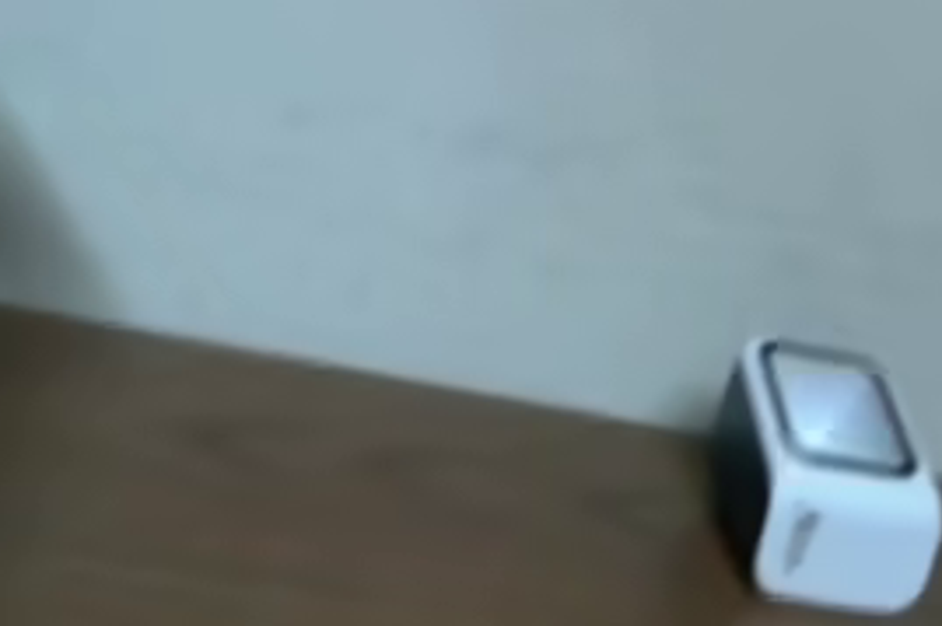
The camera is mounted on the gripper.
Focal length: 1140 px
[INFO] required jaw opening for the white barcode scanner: 103 mm.
